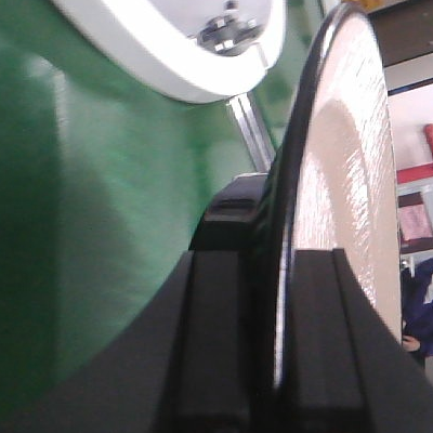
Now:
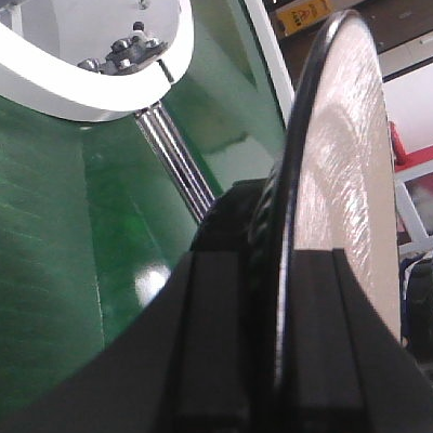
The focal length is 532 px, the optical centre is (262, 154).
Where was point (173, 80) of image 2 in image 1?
[267, 65]
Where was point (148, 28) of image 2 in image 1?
[242, 8]
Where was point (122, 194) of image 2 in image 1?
[215, 179]
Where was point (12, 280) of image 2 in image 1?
[124, 262]
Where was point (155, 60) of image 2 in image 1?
[252, 42]
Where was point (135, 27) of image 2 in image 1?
[229, 6]
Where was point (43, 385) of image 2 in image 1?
hidden
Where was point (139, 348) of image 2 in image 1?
on the gripper
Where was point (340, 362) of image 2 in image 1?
on the gripper
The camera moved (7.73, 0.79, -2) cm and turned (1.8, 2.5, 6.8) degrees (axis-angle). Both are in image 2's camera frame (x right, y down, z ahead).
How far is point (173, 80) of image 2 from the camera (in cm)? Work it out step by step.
In image 1: (267, 65)
Lens distortion: small
With the camera's turn undone = (267, 65) rotated by (-1.8, -2.5, -6.8) degrees = (234, 83)
Shift in x = 234 - 173 = 61 px
Pixels from centre = 234 - 262 = -28 px
Depth = (focal length * move right - pixels from centre * move ahead) / shift = (532 * 7.73 - (-28) * (-2)) / 61 = (4112.36 - 56) / 61 = 4056.36 / 61 = 66.5 cm
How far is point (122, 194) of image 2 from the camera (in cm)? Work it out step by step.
In image 1: (215, 179)
Lens distortion: small
With the camera's turn undone = (215, 179) rotated by (-1.8, -2.5, -6.8) degrees = (196, 203)
Shift in x = 196 - 122 = 74 px
Pixels from centre = 196 - 262 = -66 px
Depth = (focal length * move right - pixels from centre * move ahead) / shift = (532 * 7.73 - (-66) * (-2)) / 74 = (4112.36 - 132) / 74 = 3980.36 / 74 = 53.8 cm
